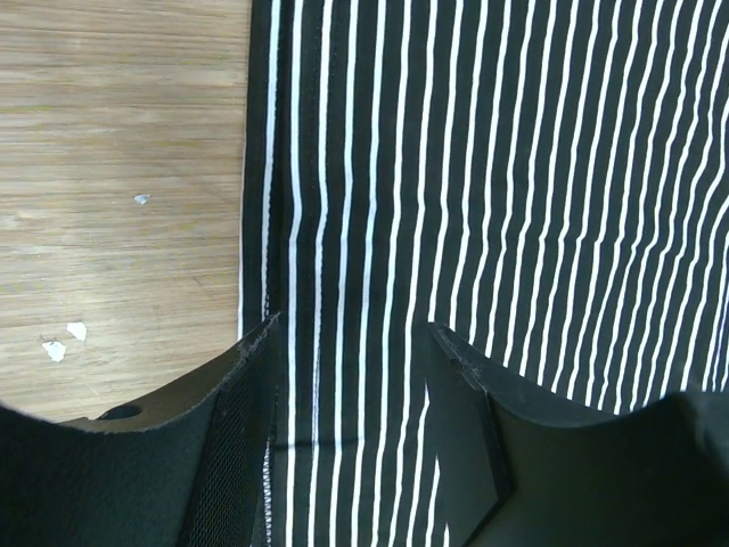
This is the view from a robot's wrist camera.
What's the range from the camera to the surface at (x=630, y=279)? In mm, please. Just the number.
209
What's the range from the camera to the surface at (x=334, y=136)? In mm, please. Just the number.
161
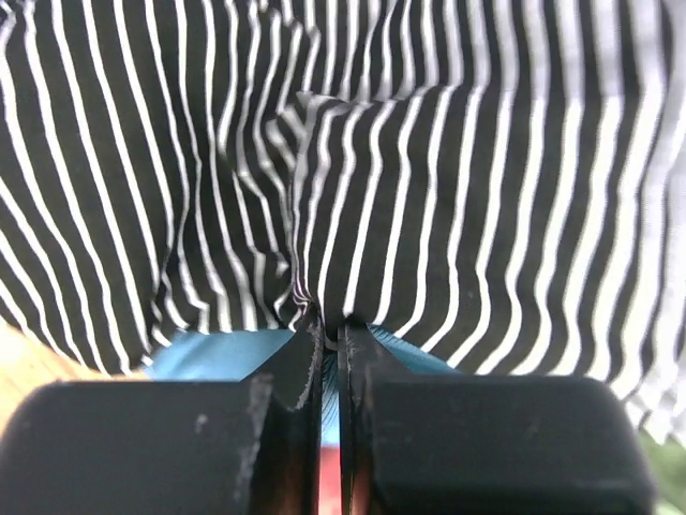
What's the range from the camera to the surface at (x=28, y=168)? In mm, please. Just the number.
140
What's the range from the camera to the surface at (x=255, y=34)? In mm, please. Just the number.
144
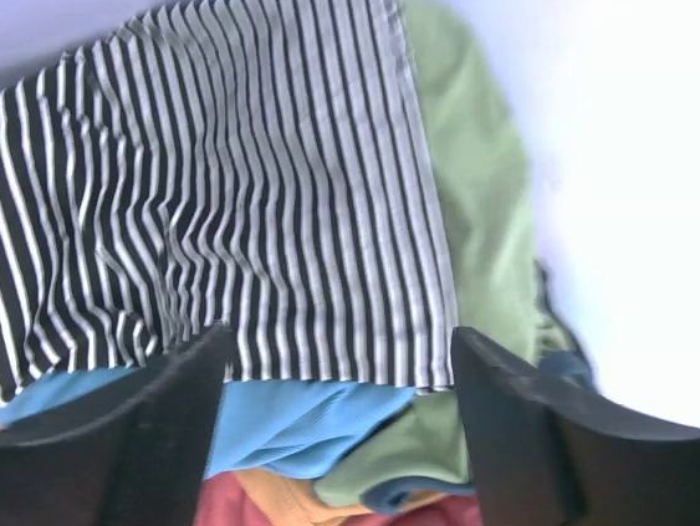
What's the range from the camera to the surface at (x=384, y=45)? In mm, please. Just the number.
256
What's the range from the camera to the surface at (x=124, y=93)? In mm, please. Just the number.
271
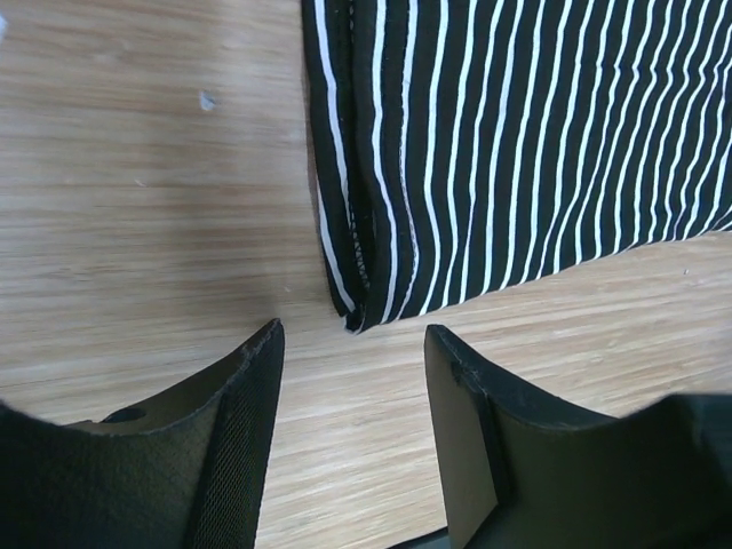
What's the range from the camera to the surface at (x=392, y=224)? In mm, please. Just the number.
148
What's the range from the camera to the surface at (x=604, y=167)? In mm, please. Just the number.
181
